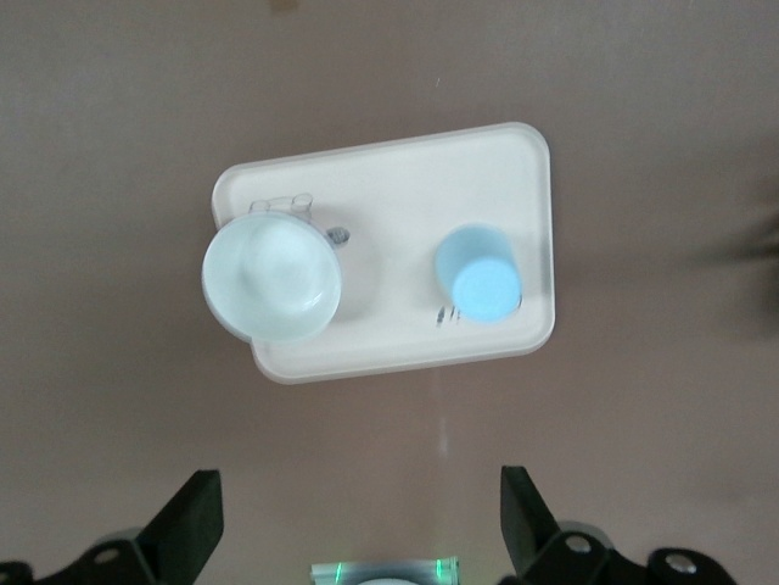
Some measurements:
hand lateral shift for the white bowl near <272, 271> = Left 104 mm.
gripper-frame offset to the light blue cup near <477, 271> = Right 75 mm / up 65 mm / forward 207 mm.
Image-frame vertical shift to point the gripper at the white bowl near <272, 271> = Up.
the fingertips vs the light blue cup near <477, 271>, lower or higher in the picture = Lower.
